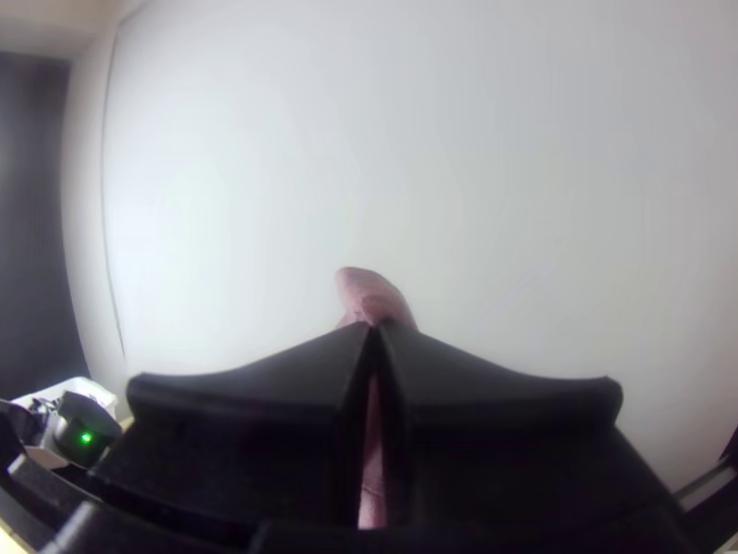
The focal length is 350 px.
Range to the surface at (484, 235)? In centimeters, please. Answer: I'd say 48.5 centimeters.
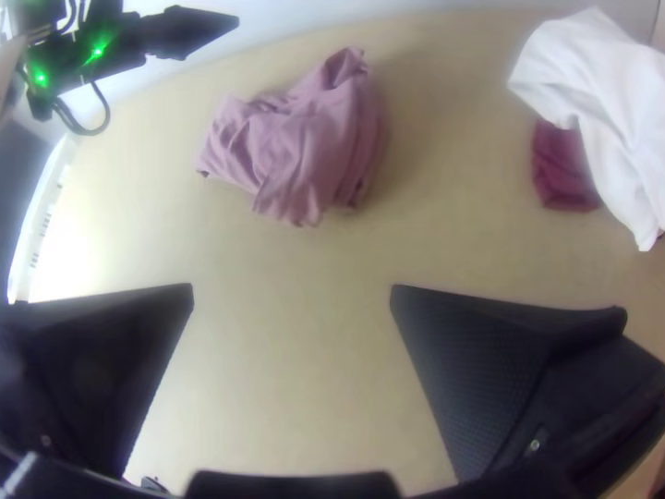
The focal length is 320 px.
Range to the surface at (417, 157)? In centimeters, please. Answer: I'd say 31.8 centimeters.
